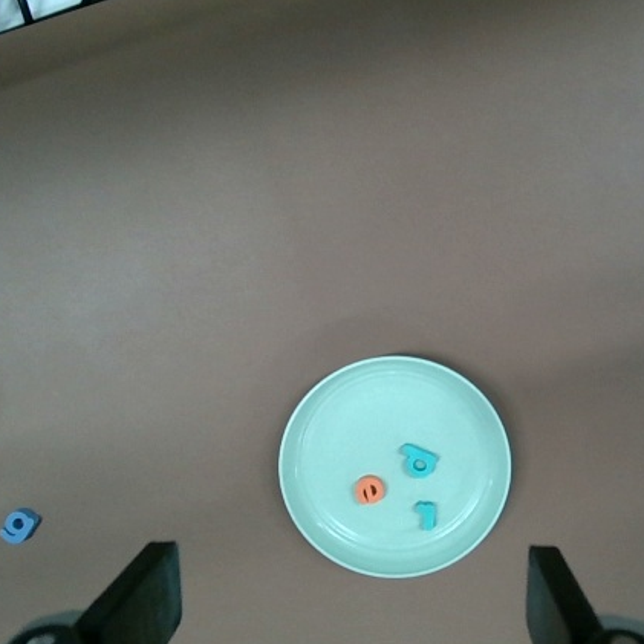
### Tell me the sideways distance I'd have to cover to line up with the green plate at 349,432.
In the left-right direction, the green plate at 349,432 is displaced from the claw by 2.9 centimetres left.

### From the tips of the fingers, how far forward along the approach axis is the green plate at 349,432?
For the fingertips to be even with the green plate at 349,432, the arm must advance 35.4 centimetres.

